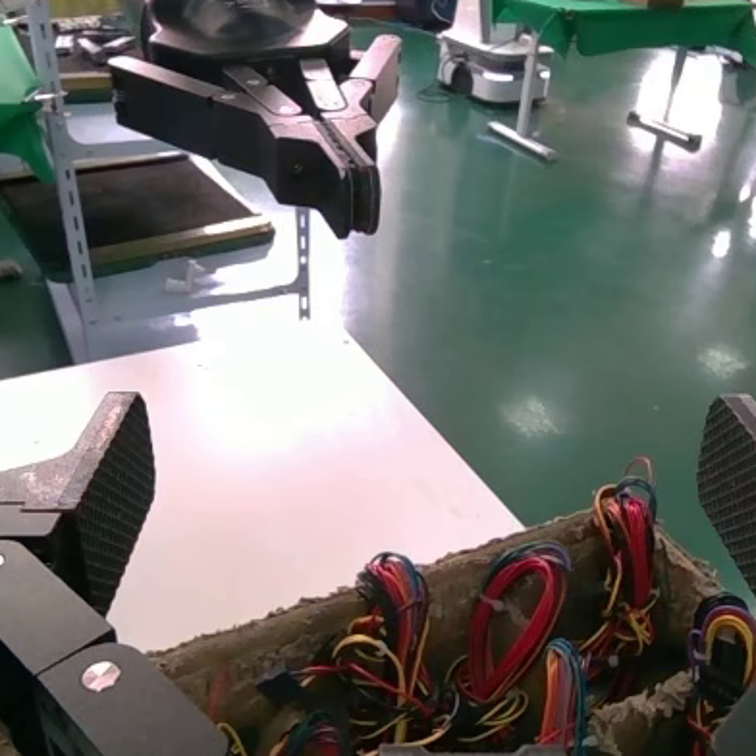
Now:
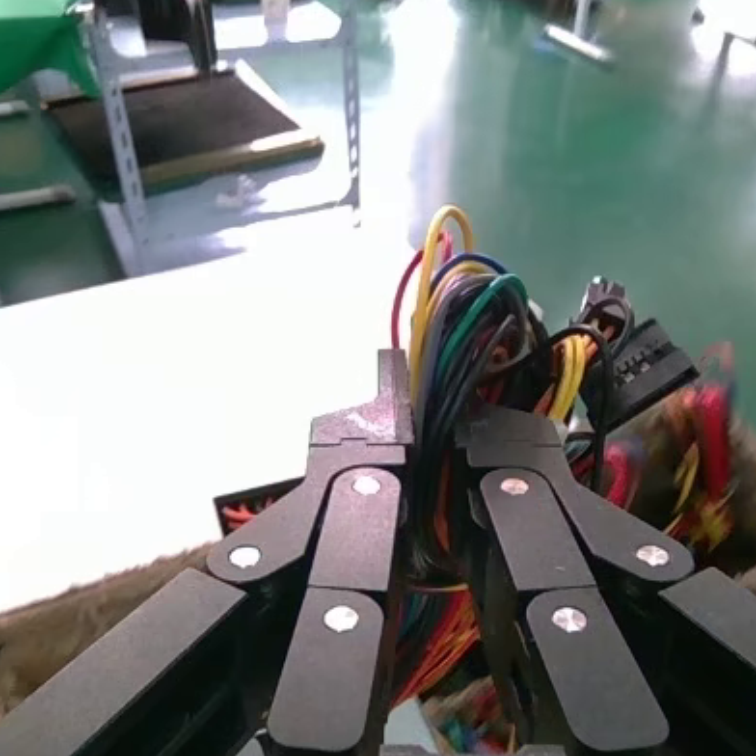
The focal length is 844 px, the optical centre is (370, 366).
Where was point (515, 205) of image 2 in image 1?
[460, 292]
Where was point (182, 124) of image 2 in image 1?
[134, 207]
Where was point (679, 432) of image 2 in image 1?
[607, 539]
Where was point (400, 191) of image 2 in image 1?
[348, 276]
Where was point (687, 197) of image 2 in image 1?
[624, 288]
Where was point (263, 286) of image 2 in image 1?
[209, 374]
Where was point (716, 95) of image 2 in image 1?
[650, 191]
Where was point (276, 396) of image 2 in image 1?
[219, 486]
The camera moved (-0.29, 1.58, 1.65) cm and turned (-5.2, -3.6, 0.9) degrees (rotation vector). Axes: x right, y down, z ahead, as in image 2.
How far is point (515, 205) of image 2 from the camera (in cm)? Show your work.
In image 1: (460, 292)
Lens distortion: small
Corrected for the turn = (460, 292) rotated by (5.2, 3.6, -0.9) degrees = (514, 211)
Shift in y = 211 - 205 = 6 px, too small to triangulate
Estimated depth ~ 231.6 cm
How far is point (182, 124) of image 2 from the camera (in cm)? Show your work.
In image 1: (134, 207)
Lens distortion: small
Corrected for the turn = (134, 207) rotated by (5.2, 3.6, -0.9) degrees = (183, 133)
Shift in y = 133 - 124 = 9 px, too small to triangulate
Estimated depth ~ 200.1 cm
